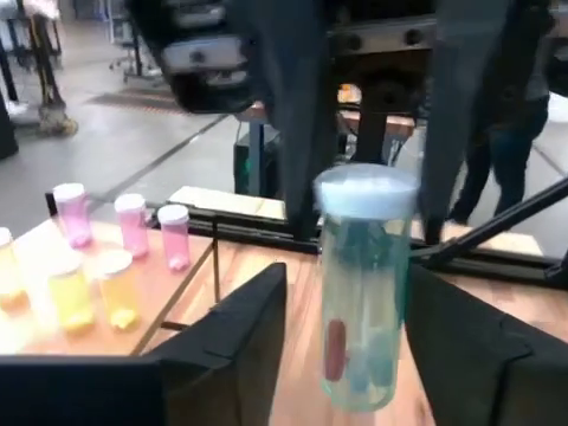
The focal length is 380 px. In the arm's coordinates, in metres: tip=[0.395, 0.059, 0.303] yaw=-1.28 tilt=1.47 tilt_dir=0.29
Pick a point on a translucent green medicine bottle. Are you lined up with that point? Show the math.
Translucent green medicine bottle: pixel (362, 296)
Going straight down, the gripper lands at: (350, 282)
Error right in the picture ≈ 0.003 m
Error up in the picture ≈ -0.011 m
Picture right, in the arm's axes = (cos(yaw), sin(yaw)) = (cos(-1.28), sin(-1.28)) = (0.287, -0.958)
Picture up, in the arm's axes = (-sin(yaw), cos(yaw)) = (0.958, 0.287)
Move = error right × picture right + error up × picture up = 0.003 × (0.287, -0.958) + (-0.011) × (0.958, 0.287) = (-0.010, -0.006) m
New position = tip + move = (0.395, 0.059) + (-0.010, -0.006) = (0.385, 0.053) m
Length of the move = √((-0.010)² + (-0.006)²) = 0.012 m
Lined up (within 0.02 m)? 0.012 < 0.02, so yes
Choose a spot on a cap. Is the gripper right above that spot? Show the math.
Cap: pixel (366, 195)
Going straight down, the gripper lands at: (350, 282)
Error right in the picture ≈ 0.001 m
Error up in the picture ≈ -0.008 m, after correcting for the viewing angle (in raw pixels, the point is above the landing spot)
Picture right, in the arm's axes = (cos(yaw), sin(yaw)) = (cos(-1.28), sin(-1.28)) = (0.287, -0.958)
Picture up, in the arm's axes = (-sin(yaw), cos(yaw)) = (0.958, 0.287)
Move = error right × picture right + error up × picture up = 0.001 × (0.287, -0.958) + (-0.008) × (0.958, 0.287) = (-0.007, -0.003) m
New position = tip + move = (0.395, 0.059) + (-0.007, -0.003) = (0.388, 0.056) m
Length of the move = √((-0.007)² + (-0.003)²) = 0.008 m
Lined up (within 0.02 m)? 0.008 < 0.02, so yes
